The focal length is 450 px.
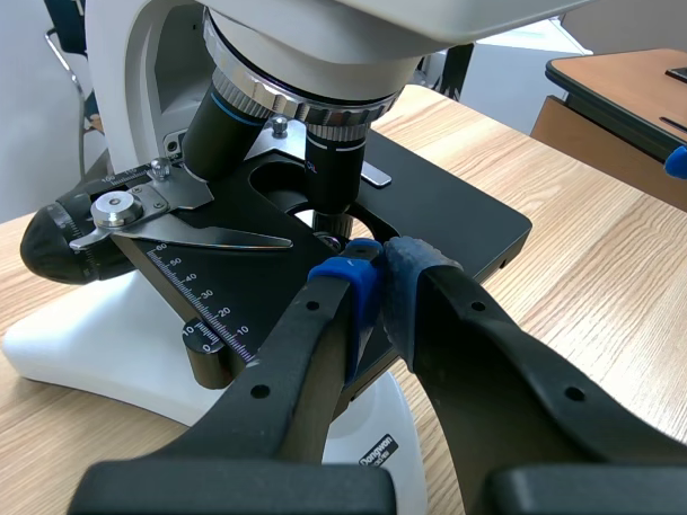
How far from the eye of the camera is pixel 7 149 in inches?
45.13

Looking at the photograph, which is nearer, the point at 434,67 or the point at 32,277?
the point at 32,277

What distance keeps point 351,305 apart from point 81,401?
0.282m

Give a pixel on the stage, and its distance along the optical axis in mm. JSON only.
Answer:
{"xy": [454, 204], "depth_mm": 200}

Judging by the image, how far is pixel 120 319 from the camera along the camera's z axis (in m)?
0.287

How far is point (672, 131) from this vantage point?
738mm

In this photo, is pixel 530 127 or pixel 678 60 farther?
pixel 530 127

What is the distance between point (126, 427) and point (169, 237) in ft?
0.640

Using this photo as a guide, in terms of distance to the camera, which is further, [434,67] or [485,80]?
[434,67]

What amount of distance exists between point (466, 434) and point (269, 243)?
0.102m

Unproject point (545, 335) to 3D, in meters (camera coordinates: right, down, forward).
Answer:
(0.178, 0.069, 0.388)

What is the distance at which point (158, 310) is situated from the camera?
288mm

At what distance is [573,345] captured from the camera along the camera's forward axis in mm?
383

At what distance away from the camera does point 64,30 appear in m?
1.047

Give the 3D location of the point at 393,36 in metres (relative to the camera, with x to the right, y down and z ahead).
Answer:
(0.011, -0.051, 0.101)

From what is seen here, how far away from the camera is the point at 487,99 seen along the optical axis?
5.918 feet

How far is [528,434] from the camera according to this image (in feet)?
0.234

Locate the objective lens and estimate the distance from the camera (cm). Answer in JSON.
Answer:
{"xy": [335, 170], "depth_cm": 16.2}

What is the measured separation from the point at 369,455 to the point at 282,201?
0.479 feet
